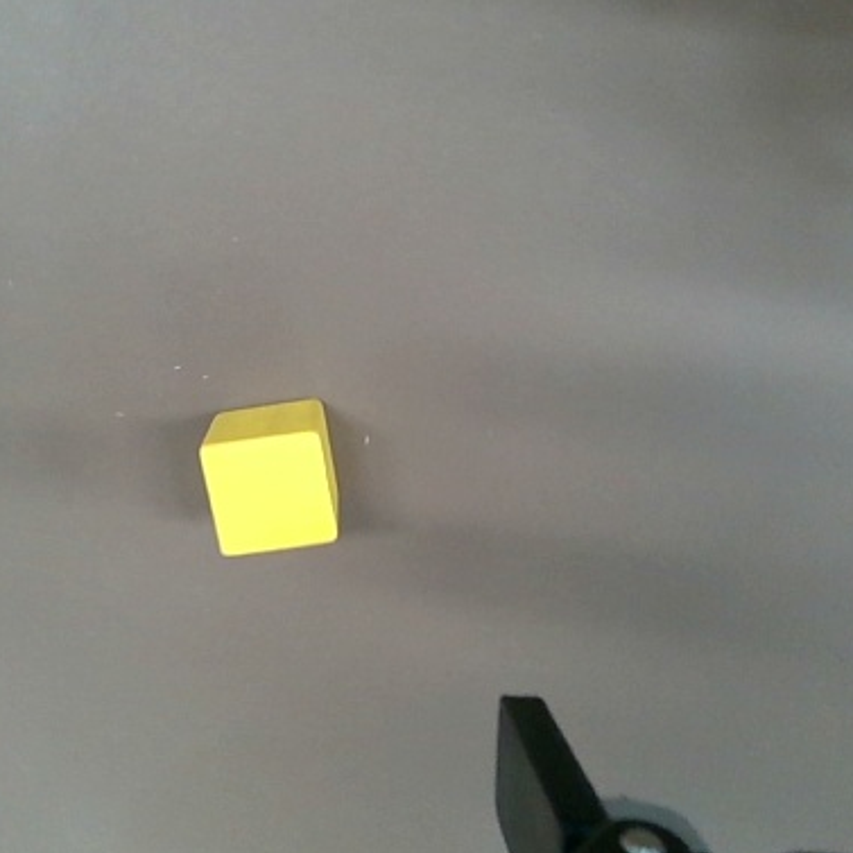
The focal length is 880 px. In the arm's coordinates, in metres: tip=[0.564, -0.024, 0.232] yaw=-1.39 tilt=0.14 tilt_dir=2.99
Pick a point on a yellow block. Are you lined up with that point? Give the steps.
Yellow block: at (268, 467)
Where the gripper would land: (295, 429)
Offset right in the picture ≈ -0.011 m
Offset up in the picture ≈ -0.013 m
Picture right, in the arm's axes = (cos(yaw), sin(yaw)) = (cos(-1.39), sin(-1.39)) = (0.180, -0.984)
Picture up, in the arm's axes = (-sin(yaw), cos(yaw)) = (0.984, 0.180)
Move = offset right * picture right + offset up * picture up = -0.011 * (0.180, -0.984) + (-0.013) * (0.984, 0.180) = (-0.015, 0.008) m
New position = tip + move = (0.564, -0.024) + (-0.015, 0.008) = (0.549, -0.016) m
Distance to move = sqrt((-0.015)^2 + 0.008^2) = 0.017 m
Lined up (within 0.02 m)? 0.017 < 0.02, so yes
